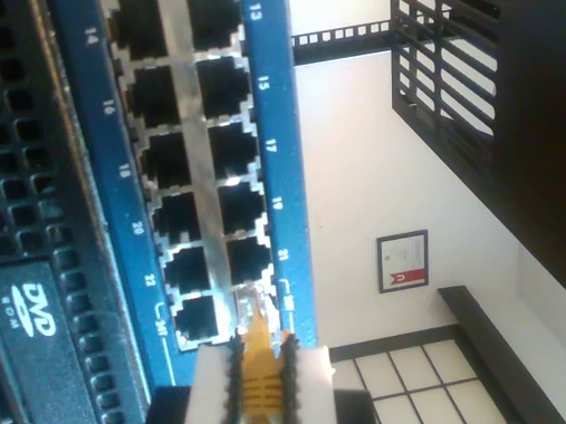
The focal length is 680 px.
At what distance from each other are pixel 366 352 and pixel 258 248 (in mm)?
4397

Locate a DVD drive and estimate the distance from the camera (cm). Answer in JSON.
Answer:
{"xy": [39, 306], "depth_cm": 13.9}

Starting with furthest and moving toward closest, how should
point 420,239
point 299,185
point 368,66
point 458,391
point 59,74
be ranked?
point 420,239, point 458,391, point 368,66, point 299,185, point 59,74

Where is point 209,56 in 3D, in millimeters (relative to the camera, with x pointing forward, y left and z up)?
(132, 14, 30)

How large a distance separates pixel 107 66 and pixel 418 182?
4.14m

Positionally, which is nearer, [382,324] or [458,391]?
[458,391]

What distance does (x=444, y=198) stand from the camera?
14.088ft

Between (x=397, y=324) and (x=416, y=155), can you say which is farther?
(x=397, y=324)

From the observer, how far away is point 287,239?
15.6 cm

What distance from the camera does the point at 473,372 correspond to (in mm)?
4071

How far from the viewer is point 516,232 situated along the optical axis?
0.41 meters

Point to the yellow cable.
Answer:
[259,377]

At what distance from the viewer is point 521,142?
37.9 cm

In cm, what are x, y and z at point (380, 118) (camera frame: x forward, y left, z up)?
(389.6, -55.4, 53.2)

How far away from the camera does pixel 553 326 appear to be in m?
4.28

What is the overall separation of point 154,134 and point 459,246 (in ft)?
14.99

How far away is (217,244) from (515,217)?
0.956ft

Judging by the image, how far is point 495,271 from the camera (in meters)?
4.72

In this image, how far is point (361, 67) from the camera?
3.63 metres
